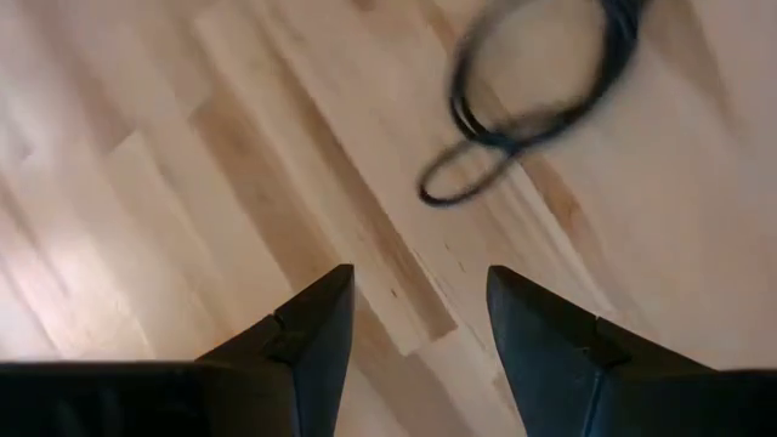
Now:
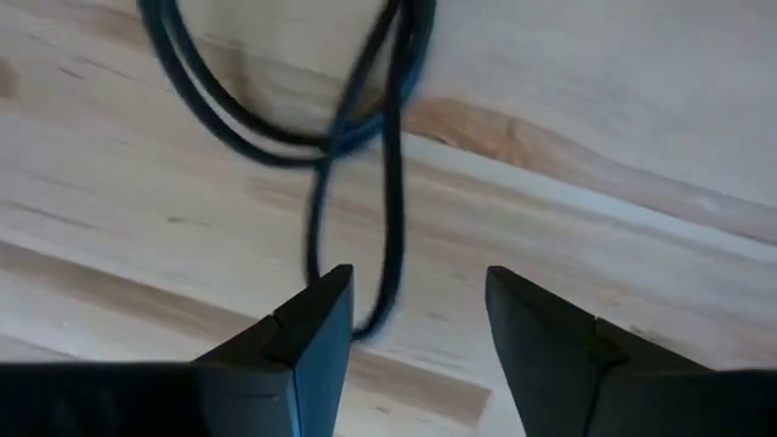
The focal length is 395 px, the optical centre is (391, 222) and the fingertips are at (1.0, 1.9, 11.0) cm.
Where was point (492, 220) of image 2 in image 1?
[528, 242]
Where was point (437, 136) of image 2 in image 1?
[537, 185]
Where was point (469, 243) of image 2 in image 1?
[507, 242]
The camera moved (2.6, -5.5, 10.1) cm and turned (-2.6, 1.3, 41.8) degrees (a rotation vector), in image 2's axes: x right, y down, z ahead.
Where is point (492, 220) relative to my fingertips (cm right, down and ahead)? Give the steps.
Same point in image 1: (528, 242)
Lens distortion: small
Corrected for the turn = (528, 242) rotated by (2.6, -1.3, -41.8) degrees = (492, 133)
Disparity in y = 133 - 220 = -87 px
Pixels from centre = 133 - 222 = -89 px
Depth = (focal length · move down - pixels from centre · move ahead) / disparity = (395 · (-5.5) - (-89) · 10.1) / (-87) = (-2172.5 - (-898.9)) / (-87) = -1273.6 / (-87) = 14.6 cm
Right of the camera = (x - centre x) · depth / focal length = (492 - 391) · 14.6 / 395 = 3.7 cm
Down from the camera = (y - centre y) · depth / focal length = (220 - 222) · 14.6 / 395 = -0.1 cm
From the fingertips = (right, down, depth) - fingertips = (3.7, -0.1, 14.6) - (1.0, 1.9, 11.0) = (2.7, -2.0, 3.6) cm
Between the fingers? no
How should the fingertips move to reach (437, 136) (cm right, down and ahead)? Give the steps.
Same point in image 1: (537, 185)
Lens distortion: small
Corrected for the turn = (537, 185) rotated by (2.6, -1.3, -41.8) degrees = (461, 83)
Disparity in y = 83 - 136 = -53 px
Pixels from centre = 83 - 222 = -139 px
Depth = (focal length · move down - pixels from centre · move ahead) / disparity = (395 · (-5.5) - (-139) · 10.1) / (-53) = (-2172.5 - (-1403.9)) / (-53) = -768.6 / (-53) = 14.5 cm
Right of the camera = (x - centre x) · depth / focal length = (437 - 391) · 14.5 / 395 = 1.7 cm
Down from the camera = (y - centre y) · depth / focal length = (136 - 222) · 14.5 / 395 = -3.2 cm
From the fingertips = (right, down, depth) - fingertips = (1.7, -3.2, 14.5) - (1.0, 1.9, 11.0) = (0.7, -5.1, 3.5) cm
Between the fingers? no
